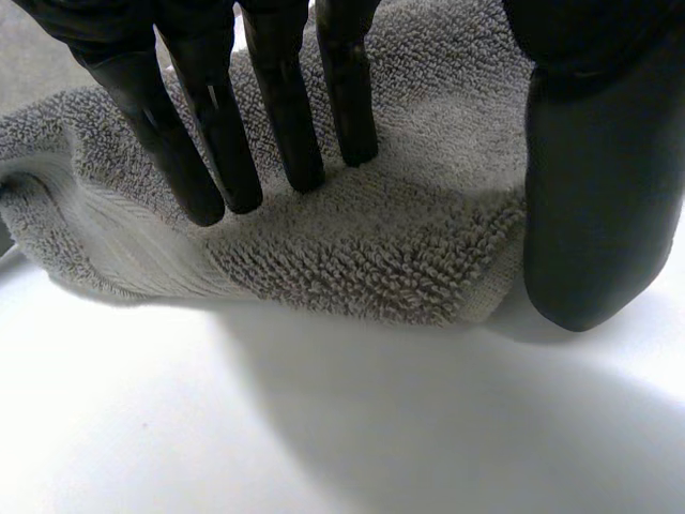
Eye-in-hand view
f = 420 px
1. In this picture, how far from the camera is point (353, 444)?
It's about 0.130 metres away.
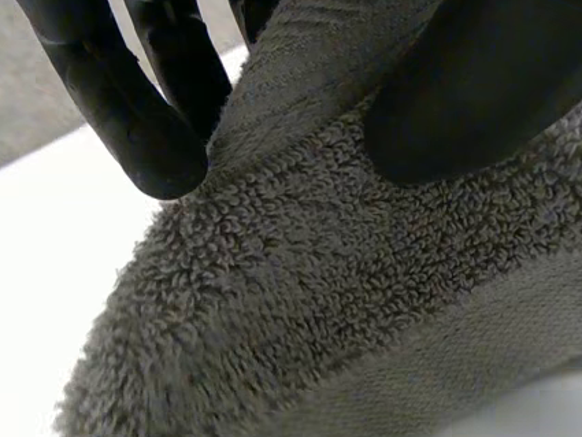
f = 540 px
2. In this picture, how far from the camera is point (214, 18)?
It's about 0.735 metres away.
